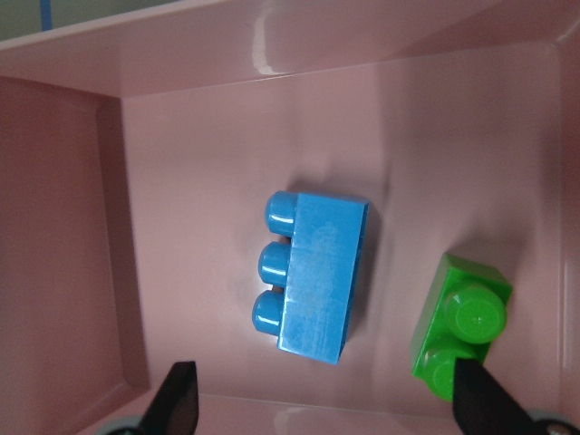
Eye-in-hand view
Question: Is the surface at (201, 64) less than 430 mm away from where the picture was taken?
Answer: Yes.

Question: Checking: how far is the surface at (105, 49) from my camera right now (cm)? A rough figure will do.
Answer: Maybe 21 cm.

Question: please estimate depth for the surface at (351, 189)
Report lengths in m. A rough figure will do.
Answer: It's roughly 0.26 m from the lens.

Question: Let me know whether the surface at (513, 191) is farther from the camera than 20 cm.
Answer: Yes.

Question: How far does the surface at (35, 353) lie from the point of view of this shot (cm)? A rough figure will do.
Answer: About 26 cm from the camera.

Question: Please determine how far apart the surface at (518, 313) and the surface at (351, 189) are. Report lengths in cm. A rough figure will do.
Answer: Best guess: 12 cm.

